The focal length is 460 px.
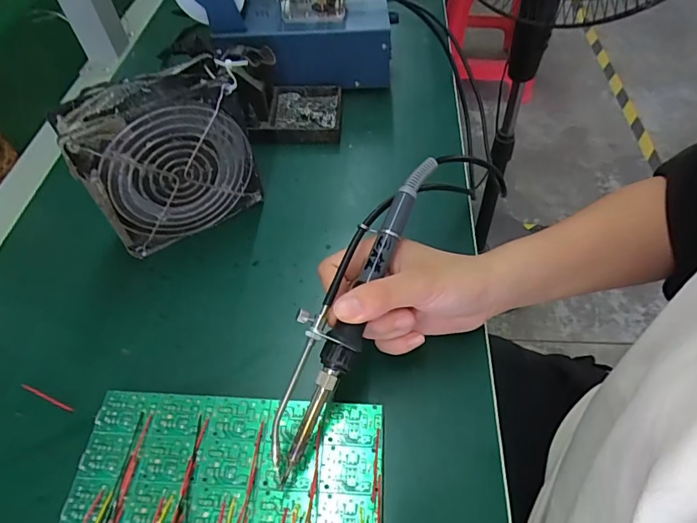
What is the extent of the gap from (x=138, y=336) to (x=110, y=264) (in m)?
0.079

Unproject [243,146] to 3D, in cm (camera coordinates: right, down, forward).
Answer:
(-8.3, -9.1, 36.0)

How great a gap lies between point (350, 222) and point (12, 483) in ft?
0.952

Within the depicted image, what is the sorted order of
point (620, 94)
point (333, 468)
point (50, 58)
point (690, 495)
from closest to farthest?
point (690, 495) < point (333, 468) < point (50, 58) < point (620, 94)

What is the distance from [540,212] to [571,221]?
1156 mm

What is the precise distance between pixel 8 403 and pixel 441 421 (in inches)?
11.24

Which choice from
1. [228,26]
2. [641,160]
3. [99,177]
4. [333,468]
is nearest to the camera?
[333,468]

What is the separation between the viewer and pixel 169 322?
13.50 inches

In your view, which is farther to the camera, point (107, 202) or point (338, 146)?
point (338, 146)

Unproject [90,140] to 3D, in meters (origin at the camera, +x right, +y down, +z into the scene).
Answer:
(-0.164, -0.077, 0.291)

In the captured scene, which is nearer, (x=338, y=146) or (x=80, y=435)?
(x=80, y=435)

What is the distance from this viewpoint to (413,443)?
0.285m

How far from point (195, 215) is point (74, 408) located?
0.164 meters

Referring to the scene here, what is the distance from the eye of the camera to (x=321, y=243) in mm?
383

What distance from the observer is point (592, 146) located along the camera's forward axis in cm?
162.3

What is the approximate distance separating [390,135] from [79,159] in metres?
0.285

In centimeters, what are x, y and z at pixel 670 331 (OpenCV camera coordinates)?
(18.8, 4.1, 26.7)

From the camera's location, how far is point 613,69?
1909 millimetres

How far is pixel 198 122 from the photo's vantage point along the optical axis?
0.320 meters

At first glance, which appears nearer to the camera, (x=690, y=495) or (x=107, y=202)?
(x=690, y=495)

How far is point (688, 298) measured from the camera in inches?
10.22

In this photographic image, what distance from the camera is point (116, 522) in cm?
24.9

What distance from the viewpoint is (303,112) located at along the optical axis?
0.479 metres
